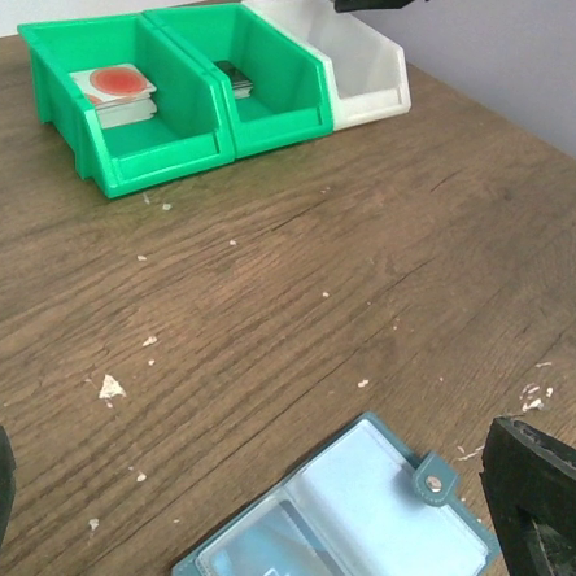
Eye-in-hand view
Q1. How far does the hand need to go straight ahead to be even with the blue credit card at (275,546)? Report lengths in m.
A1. Close to 0.105 m.

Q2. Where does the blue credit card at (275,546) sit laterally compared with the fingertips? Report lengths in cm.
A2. 1.5 cm to the right, roughly.

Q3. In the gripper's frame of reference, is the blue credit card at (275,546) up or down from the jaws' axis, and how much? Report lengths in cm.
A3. It's 16.9 cm down.

